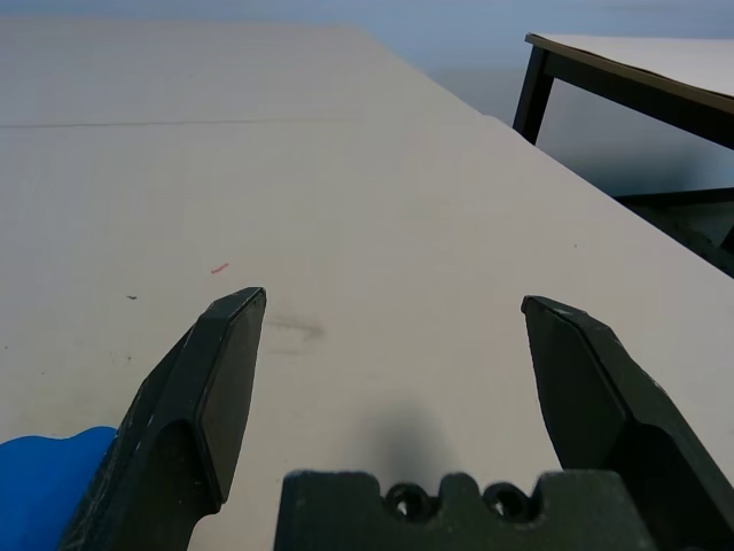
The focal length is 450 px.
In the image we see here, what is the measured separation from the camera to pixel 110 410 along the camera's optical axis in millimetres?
166

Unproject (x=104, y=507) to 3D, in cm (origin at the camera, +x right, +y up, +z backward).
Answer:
(-3.5, -3.2, -6.1)

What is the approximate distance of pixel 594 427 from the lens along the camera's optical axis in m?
0.089

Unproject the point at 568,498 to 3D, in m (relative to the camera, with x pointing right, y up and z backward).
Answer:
(0.028, -0.031, -0.061)

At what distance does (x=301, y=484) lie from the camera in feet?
0.207

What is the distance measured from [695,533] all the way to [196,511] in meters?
0.083

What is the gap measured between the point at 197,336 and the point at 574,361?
0.080 metres

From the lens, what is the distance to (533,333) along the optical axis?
0.120m

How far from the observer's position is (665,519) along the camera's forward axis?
2.97 inches

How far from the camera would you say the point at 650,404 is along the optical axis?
81mm

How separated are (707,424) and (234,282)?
0.215m

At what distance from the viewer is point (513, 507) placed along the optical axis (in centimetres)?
6.6

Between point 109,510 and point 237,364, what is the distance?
0.041 metres

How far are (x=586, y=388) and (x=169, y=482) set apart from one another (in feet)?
0.266

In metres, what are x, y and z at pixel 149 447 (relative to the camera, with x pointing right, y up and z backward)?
(-0.032, -0.026, -0.068)

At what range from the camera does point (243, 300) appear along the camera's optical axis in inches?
4.30

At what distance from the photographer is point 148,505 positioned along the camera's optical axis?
0.217 ft

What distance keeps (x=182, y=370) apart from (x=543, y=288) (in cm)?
20.3
